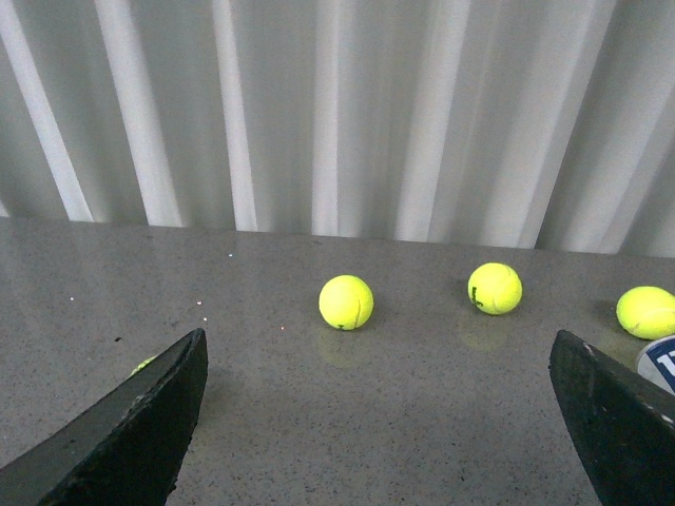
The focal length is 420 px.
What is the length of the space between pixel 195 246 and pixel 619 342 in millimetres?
631

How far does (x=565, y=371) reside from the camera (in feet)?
0.306

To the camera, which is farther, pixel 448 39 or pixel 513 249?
pixel 513 249

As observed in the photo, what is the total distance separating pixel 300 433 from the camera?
400mm

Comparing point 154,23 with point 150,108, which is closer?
point 154,23

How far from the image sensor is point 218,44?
58.4 cm

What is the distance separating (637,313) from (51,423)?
671 millimetres

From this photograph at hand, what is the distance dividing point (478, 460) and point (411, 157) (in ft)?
1.499

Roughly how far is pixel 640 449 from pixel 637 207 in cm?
78.5

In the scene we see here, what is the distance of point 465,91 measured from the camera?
0.618m

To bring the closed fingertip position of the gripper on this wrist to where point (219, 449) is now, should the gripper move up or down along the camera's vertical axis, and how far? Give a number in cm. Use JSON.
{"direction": "down", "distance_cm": 15.2}

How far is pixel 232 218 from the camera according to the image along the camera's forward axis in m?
0.754

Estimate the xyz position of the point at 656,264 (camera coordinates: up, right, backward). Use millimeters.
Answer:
(-8, 555, -724)

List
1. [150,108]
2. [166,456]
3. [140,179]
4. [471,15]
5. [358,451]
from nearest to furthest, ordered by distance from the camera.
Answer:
1. [166,456]
2. [358,451]
3. [471,15]
4. [150,108]
5. [140,179]

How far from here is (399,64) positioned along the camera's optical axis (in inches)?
24.24

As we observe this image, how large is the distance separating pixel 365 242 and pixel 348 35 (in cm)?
32.3

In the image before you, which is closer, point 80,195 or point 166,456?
point 166,456

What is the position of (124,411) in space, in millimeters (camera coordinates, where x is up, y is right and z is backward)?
(-26, -36, -71)

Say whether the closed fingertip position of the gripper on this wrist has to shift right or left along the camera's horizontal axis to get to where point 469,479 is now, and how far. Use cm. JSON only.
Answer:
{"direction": "right", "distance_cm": 10.8}

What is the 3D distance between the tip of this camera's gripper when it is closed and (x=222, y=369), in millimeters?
400

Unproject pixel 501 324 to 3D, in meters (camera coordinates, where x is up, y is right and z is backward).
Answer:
(-0.086, 0.218, -0.559)

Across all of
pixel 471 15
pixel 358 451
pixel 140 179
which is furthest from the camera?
pixel 140 179

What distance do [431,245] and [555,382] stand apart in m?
0.654

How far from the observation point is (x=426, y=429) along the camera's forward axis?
0.411 meters

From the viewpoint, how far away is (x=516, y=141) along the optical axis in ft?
2.182

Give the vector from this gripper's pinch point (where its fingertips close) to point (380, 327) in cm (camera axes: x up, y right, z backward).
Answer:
(-6.6, 4.6, -43.9)

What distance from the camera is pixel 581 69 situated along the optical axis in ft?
1.917
